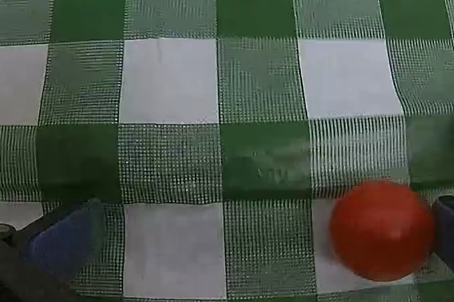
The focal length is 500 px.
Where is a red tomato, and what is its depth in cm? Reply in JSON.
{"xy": [382, 228], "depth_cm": 13.6}
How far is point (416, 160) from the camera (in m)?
0.16
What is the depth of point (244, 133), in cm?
16.0
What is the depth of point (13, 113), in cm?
15.4
